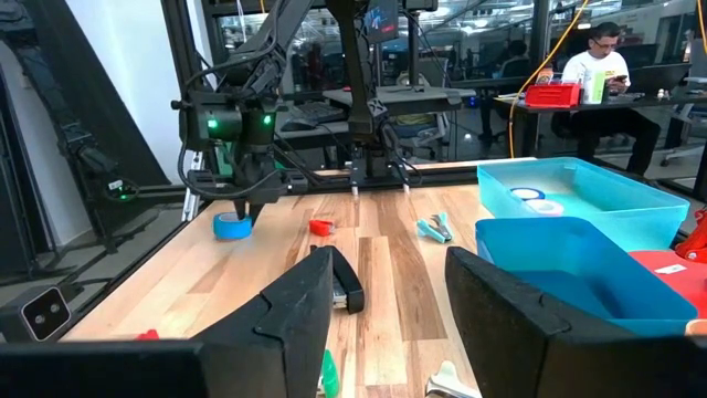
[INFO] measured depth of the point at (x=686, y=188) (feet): 9.5
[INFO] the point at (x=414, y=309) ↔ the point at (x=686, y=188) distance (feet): 11.9
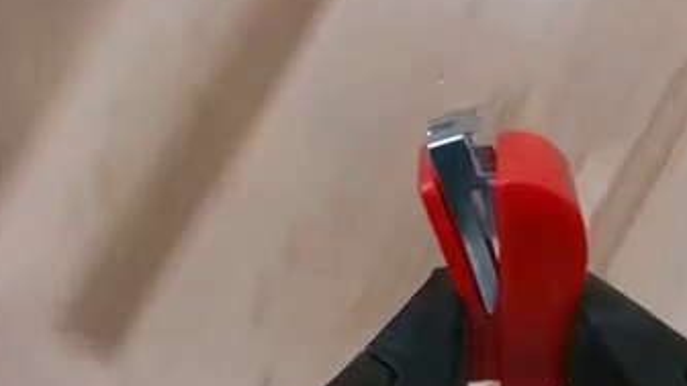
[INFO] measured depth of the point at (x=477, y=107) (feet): 0.6
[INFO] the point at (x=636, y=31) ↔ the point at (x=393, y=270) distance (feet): 0.3
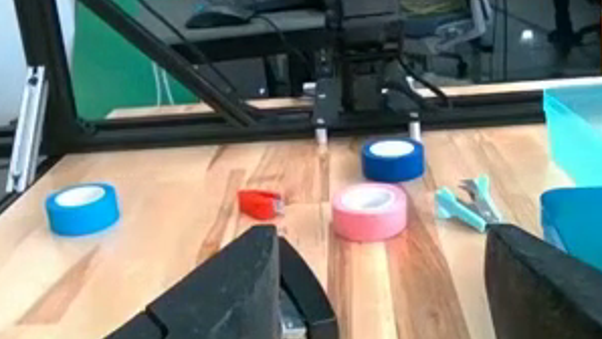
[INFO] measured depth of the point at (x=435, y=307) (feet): 1.4
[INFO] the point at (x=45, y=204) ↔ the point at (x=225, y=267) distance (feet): 2.0
